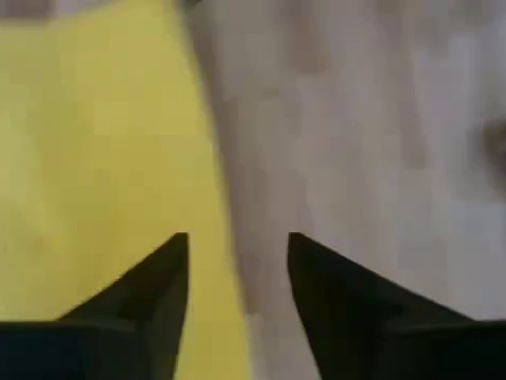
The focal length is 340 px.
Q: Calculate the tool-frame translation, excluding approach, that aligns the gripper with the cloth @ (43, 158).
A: Left: 0.10 metres, then up: 0.01 metres.
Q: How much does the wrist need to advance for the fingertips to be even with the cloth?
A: 0.07 metres.
